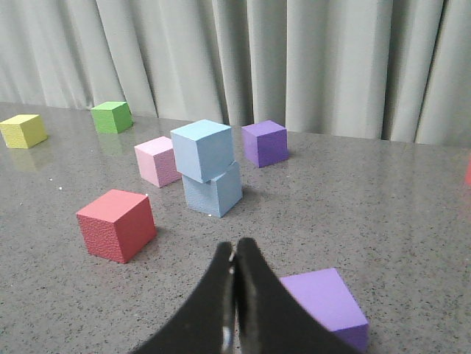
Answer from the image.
Suppose the blue block at (203, 149) stays put and the textured red cube at (116, 223) is blown toward it. Would the textured red cube at (116, 223) drift to the right in the photo? yes
When the green cube at (112, 116) is spotted after the purple cube at (266, 138) during a straight side-to-side glance across the photo, toward which side, left or right, is the glance moving? left
If a sideways scanning beam hits the purple cube at (266, 138) after the green cube at (112, 116), is it travelling toward the right or left? right
Would the textured red cube at (116, 223) need a longer hook than the purple cube at (266, 138) to pull it in to the camera? no
If the photo is cropped starting at the upper edge, would the textured red cube at (116, 223) be removed before the blue block at (203, 149)? no
Seen from the camera, which direction should I sweep my arm to get from the blue block at (203, 149) over to the textured red cube at (116, 223): right or left? left
